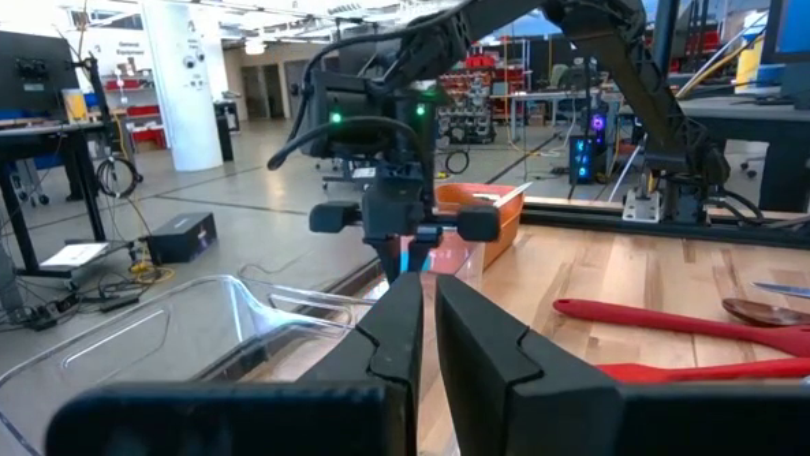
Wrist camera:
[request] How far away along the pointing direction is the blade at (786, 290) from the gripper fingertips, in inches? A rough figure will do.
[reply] 9 inches forward.
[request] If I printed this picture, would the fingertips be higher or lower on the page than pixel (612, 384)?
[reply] The fingertips are higher in the picture.
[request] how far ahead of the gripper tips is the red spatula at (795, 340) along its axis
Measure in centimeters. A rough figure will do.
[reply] 17 centimeters forward.
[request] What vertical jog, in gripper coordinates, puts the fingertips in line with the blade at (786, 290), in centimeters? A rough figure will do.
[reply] Move 13 centimeters down.
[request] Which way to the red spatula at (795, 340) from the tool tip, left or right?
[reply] That's right.
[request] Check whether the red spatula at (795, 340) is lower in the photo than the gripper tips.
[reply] Yes.
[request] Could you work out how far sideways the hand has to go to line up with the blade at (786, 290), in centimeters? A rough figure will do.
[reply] Estimate: 32 centimeters right.
